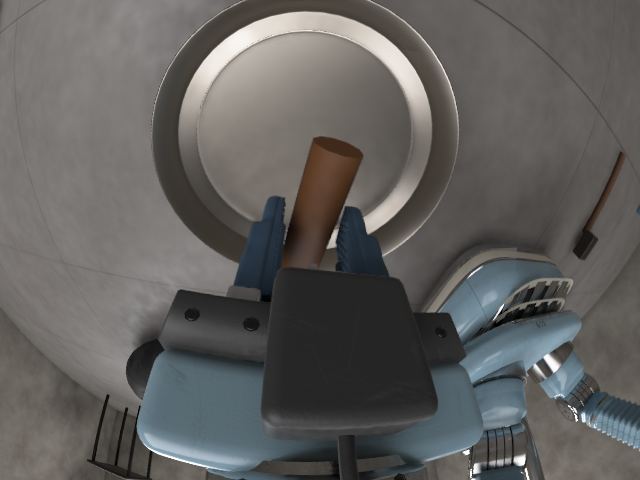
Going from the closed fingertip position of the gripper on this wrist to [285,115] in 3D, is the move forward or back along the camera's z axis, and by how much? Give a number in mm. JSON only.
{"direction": "forward", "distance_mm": 176}

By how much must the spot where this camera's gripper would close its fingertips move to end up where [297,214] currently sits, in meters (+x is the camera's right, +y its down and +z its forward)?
(-0.007, -0.001, -0.026)

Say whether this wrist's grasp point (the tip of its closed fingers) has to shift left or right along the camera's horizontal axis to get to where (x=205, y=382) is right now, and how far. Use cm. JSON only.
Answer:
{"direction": "left", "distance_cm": 2.2}

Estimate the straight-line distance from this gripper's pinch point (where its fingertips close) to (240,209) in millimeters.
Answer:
303

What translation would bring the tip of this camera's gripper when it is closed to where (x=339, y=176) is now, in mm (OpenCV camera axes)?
(14, -16, -45)

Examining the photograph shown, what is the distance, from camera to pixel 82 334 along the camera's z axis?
28.94 inches

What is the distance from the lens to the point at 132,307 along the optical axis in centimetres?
59.8

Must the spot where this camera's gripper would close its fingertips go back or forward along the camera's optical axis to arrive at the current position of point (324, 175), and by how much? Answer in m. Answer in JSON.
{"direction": "back", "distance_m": 0.045}

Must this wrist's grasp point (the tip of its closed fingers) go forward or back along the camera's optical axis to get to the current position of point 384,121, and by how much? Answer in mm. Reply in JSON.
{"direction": "forward", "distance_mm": 189}

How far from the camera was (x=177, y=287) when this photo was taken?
54.8 cm

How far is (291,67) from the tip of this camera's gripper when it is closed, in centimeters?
26.5

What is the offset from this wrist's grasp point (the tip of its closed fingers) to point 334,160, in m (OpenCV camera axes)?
(0.012, -0.023, -0.050)

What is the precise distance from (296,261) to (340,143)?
72mm

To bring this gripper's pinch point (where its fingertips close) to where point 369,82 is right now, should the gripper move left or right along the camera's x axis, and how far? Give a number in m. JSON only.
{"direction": "right", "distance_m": 0.077}

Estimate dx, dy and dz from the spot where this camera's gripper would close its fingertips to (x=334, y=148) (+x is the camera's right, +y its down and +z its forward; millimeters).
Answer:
(12, -30, -47)

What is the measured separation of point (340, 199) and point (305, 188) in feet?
0.06

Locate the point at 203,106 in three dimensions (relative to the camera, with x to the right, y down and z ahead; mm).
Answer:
(-174, -199, 310)

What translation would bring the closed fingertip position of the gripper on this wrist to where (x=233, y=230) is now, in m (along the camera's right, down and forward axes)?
(-0.150, -0.004, 0.272)

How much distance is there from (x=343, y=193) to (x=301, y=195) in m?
0.02

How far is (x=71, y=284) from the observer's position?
53.1 centimetres
